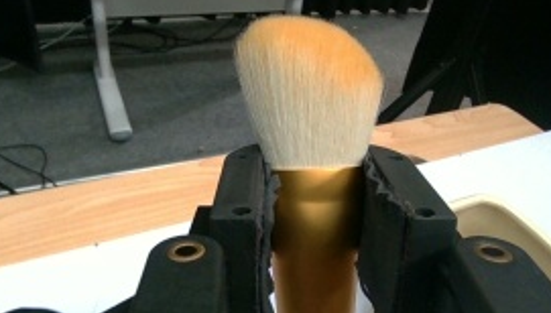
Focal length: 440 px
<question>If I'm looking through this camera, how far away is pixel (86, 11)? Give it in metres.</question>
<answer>about 1.95 m</answer>
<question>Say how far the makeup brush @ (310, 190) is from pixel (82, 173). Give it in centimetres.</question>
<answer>about 135 cm</answer>
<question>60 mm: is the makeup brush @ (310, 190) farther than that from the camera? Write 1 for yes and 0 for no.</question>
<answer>1</answer>
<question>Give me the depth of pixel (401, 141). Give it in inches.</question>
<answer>about 22 in</answer>
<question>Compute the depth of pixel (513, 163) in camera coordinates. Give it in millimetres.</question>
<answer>about 515 mm</answer>
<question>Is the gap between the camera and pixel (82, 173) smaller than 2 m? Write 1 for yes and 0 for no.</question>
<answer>1</answer>
